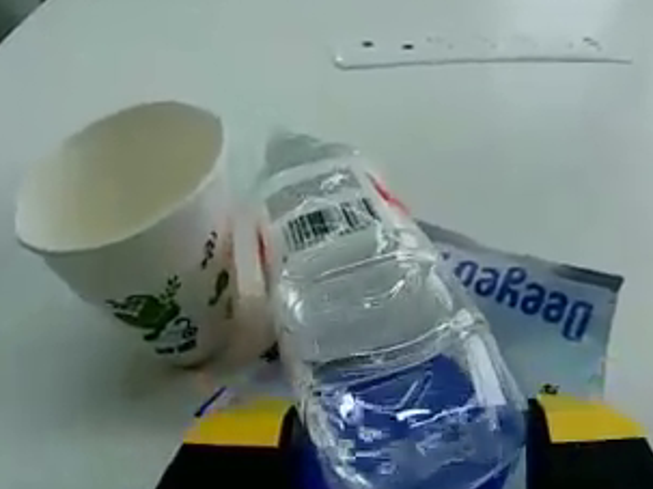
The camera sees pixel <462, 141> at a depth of 260 mm.
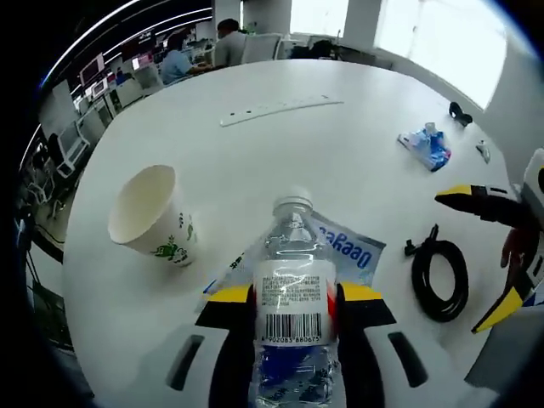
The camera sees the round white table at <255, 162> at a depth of 235 mm.
